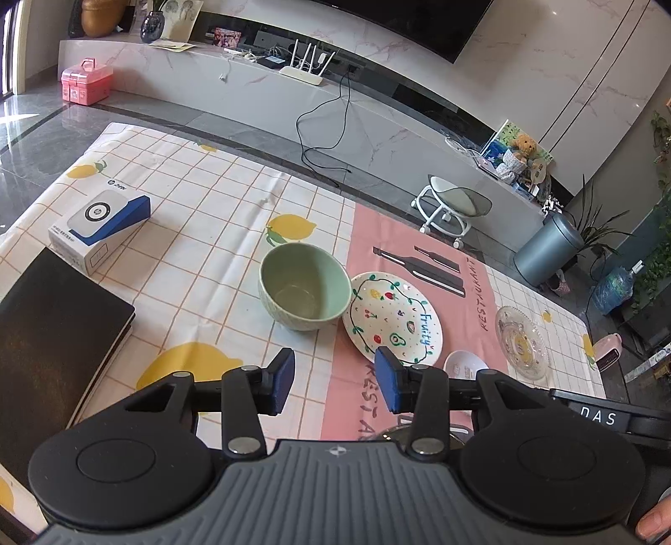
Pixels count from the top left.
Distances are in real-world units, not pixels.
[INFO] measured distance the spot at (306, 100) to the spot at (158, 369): 132 centimeters
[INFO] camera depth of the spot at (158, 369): 24 centimeters
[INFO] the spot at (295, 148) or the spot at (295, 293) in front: the spot at (295, 293)
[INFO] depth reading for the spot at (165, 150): 42 centimeters
